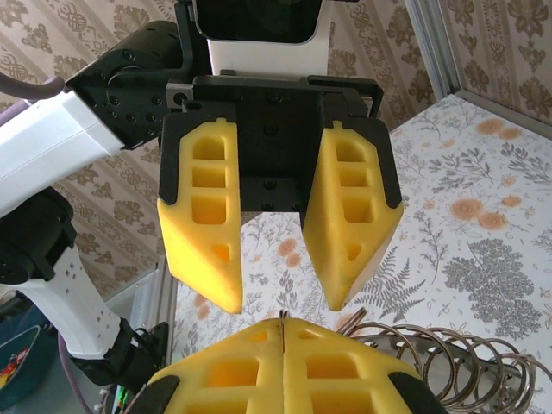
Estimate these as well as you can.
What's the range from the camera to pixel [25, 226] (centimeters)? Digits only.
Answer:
33.6
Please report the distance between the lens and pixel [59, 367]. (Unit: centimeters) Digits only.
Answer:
76.9
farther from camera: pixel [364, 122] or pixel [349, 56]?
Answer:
pixel [349, 56]
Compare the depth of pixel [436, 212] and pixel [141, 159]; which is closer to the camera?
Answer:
pixel [436, 212]
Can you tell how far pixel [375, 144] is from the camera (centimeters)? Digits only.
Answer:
12.6
